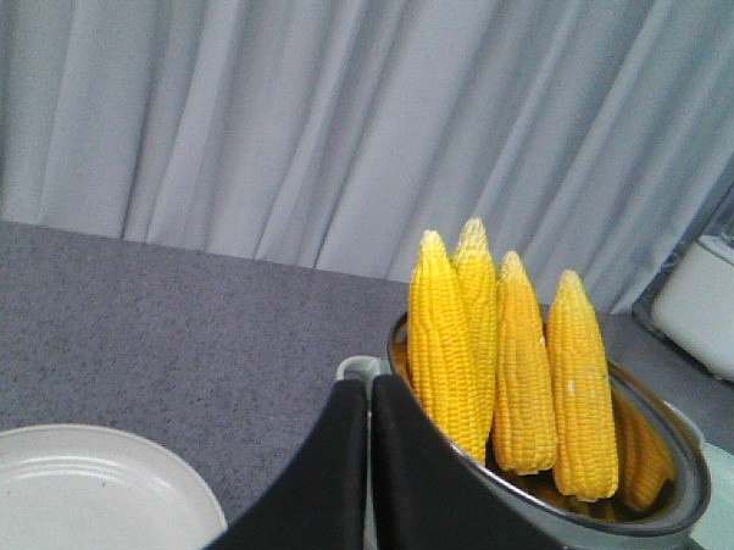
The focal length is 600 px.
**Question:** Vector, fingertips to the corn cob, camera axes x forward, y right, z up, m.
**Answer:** [0.337, 0.119, -0.090]

